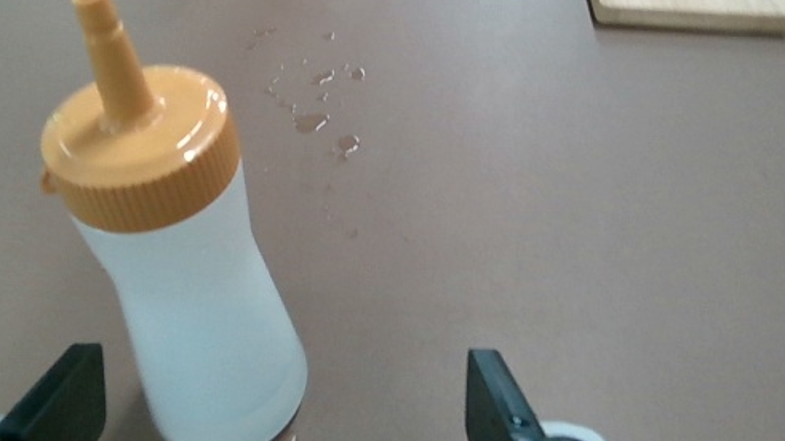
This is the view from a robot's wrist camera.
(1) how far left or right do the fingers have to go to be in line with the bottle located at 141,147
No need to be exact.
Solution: Left: 4 centimetres
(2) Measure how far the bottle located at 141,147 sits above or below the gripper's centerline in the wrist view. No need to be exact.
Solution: Up: 6 centimetres
